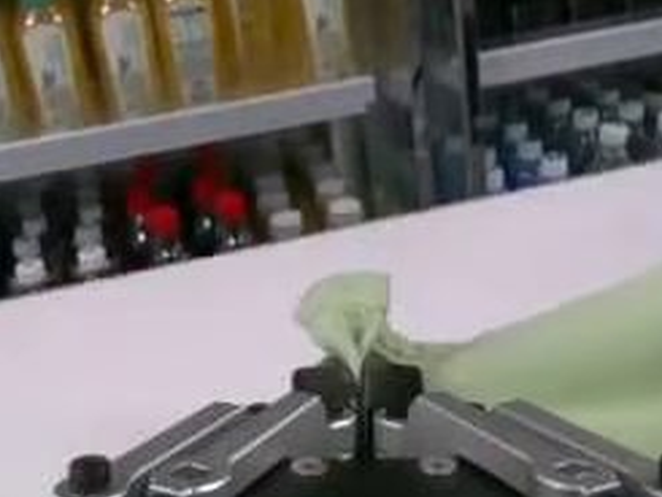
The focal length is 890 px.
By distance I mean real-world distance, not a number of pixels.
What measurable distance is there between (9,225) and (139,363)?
0.84m

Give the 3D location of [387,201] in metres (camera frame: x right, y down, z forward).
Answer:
(0.064, -0.056, 1.035)

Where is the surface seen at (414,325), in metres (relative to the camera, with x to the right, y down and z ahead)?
(0.033, 0.030, 0.367)

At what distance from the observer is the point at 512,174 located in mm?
1139

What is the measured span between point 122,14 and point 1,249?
13.95 inches

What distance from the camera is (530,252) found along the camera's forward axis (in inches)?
16.26

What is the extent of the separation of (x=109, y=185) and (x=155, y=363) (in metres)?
0.83

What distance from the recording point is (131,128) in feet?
3.02

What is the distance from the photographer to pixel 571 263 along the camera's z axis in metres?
0.40

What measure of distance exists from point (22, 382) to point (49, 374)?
0.035 feet

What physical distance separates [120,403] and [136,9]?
65.0cm

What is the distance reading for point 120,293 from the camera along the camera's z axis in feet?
1.36

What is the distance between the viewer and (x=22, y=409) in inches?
13.39

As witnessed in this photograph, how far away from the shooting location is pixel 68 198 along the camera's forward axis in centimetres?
116.2

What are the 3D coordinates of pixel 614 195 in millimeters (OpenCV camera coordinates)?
(144, -27, 457)

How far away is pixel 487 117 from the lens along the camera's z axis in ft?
4.11

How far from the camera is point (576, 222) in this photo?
0.43 m

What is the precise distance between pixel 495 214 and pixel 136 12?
22.73 inches
